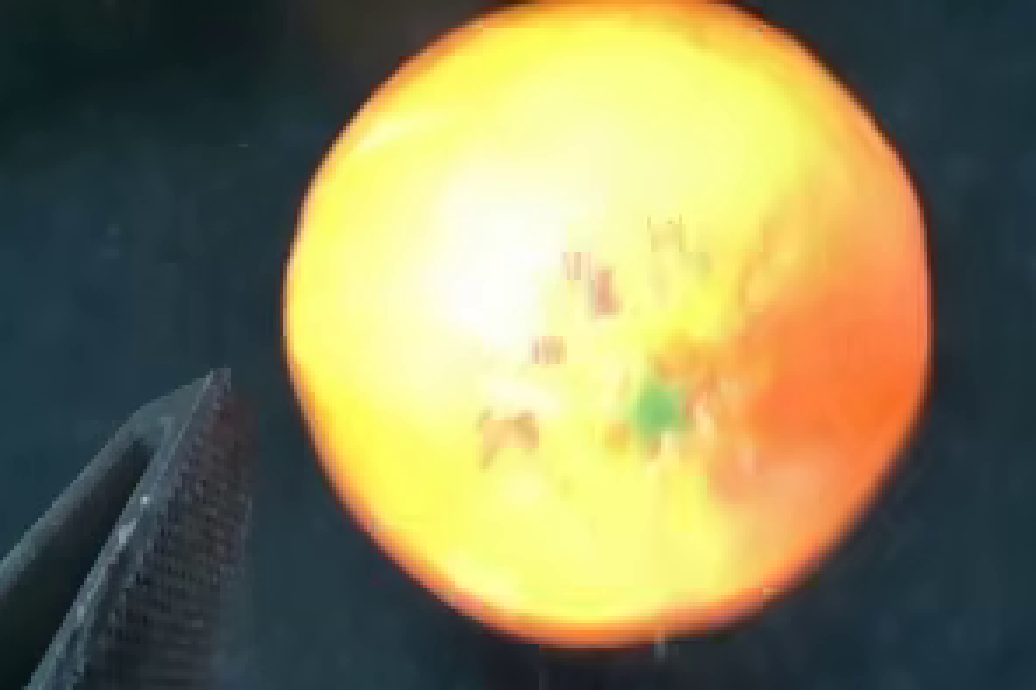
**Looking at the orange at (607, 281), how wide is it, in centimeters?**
6.5

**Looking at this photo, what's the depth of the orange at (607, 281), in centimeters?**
9.8

